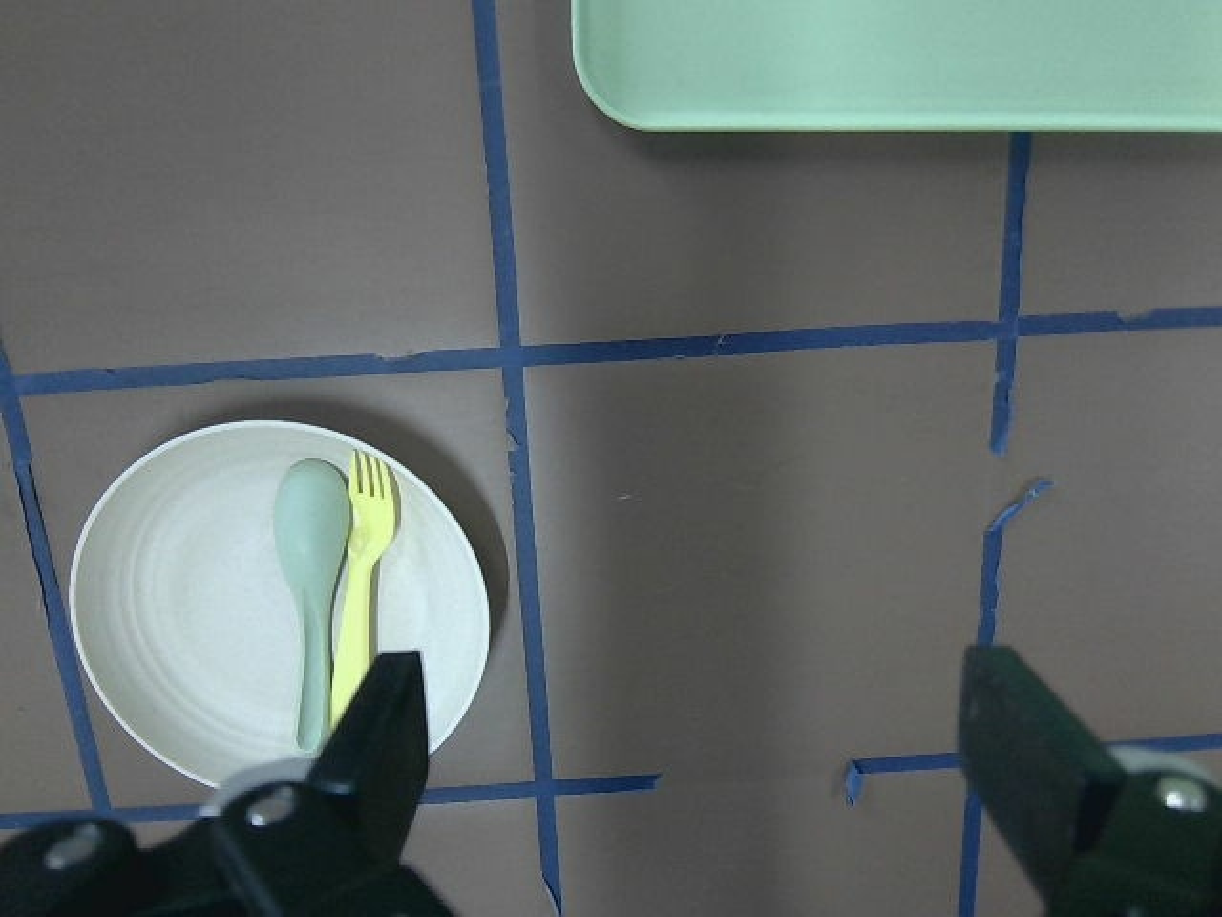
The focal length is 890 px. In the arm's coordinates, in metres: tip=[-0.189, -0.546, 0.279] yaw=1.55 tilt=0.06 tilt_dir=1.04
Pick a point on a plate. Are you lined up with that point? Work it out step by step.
Plate: pixel (184, 616)
Spot straight below the gripper: (632, 400)
Gap right in the picture: about -0.230 m
Gap up in the picture: about -0.107 m
Picture right, in the arm's axes = (cos(yaw), sin(yaw)) = (cos(1.55), sin(1.55)) = (0.021, 1.000)
Picture up, in the arm's axes = (-sin(yaw), cos(yaw)) = (-1.000, 0.021)
Move = gap right * picture right + gap up * picture up = -0.230 * (0.021, 1.000) + (-0.107) * (-1.000, 0.021) = (0.102, -0.232) m
Goal = tip + move = (-0.189, -0.546) + (0.102, -0.232) = (-0.087, -0.778) m
Length of the move = sqrt(0.102^2 + (-0.232)^2) = 0.253 m
Lined up (within 0.02 m)? 0.253 >= 0.02, so no
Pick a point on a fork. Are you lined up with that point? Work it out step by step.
Fork: pixel (371, 482)
Spot straight below the gripper: (632, 400)
Gap right in the picture: about -0.125 m
Gap up in the picture: about -0.035 m
Picture right, in the arm's axes = (cos(yaw), sin(yaw)) = (cos(1.55), sin(1.55)) = (0.021, 1.000)
Picture up, in the arm's axes = (-sin(yaw), cos(yaw)) = (-1.000, 0.021)
Move = gap right * picture right + gap up * picture up = -0.125 * (0.021, 1.000) + (-0.035) * (-1.000, 0.021) = (0.032, -0.126) m
Goal = tip + move = (-0.189, -0.546) + (0.032, -0.126) = (-0.157, -0.672) m
Length of the move = sqrt(0.032^2 + (-0.126)^2) = 0.130 m
Lined up (within 0.02 m)? 0.130 >= 0.02, so no
